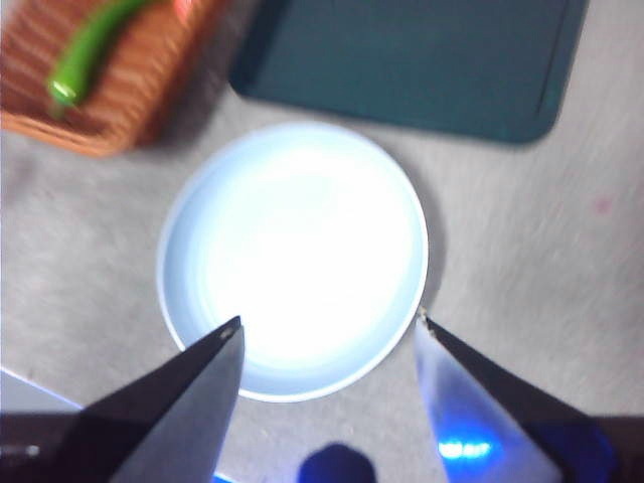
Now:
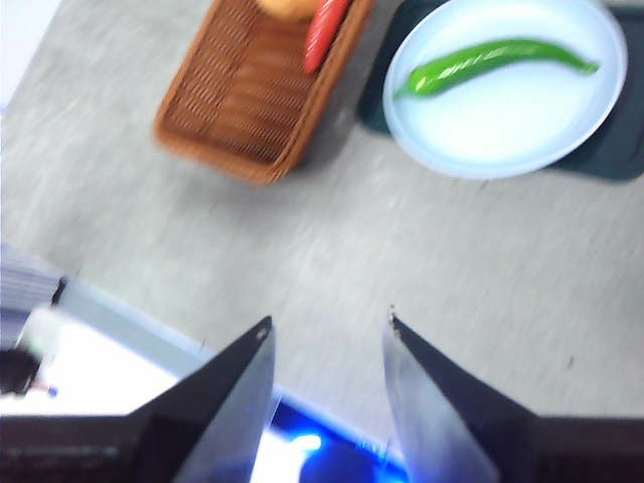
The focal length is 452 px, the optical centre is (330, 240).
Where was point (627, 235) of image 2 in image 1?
[531, 208]
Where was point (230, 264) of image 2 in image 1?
[72, 266]
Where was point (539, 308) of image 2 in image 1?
[437, 298]
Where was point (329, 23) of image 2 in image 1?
out of view
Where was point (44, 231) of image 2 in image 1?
out of view
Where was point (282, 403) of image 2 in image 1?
hidden
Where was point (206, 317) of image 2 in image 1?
[41, 336]
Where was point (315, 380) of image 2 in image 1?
hidden
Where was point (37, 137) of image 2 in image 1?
out of view
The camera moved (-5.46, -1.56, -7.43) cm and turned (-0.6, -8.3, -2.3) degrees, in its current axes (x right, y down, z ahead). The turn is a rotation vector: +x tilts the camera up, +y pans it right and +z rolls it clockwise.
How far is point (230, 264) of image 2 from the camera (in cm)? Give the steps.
In image 1: (72, 266)
Lens distortion: small
Corrected for the turn = (72, 266) rotated by (0.6, 8.3, 2.3) degrees = (152, 251)
Shift in x = 152 − 230 = -78 px
Pixels from centre = 152 − 330 = -178 px
Depth = (focal length × move right − pixels from centre × move ahead) ÷ shift = (452 × (-5.46) − (-178) × (-7.43)) ÷ (-78) = (-2467.92 − 1322.54) ÷ (-78) = -3790.46 ÷ (-78) = 48.6 cm
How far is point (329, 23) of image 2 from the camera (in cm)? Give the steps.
In image 1: out of view, so can't triangulate
Depth ≈ 46.6 cm
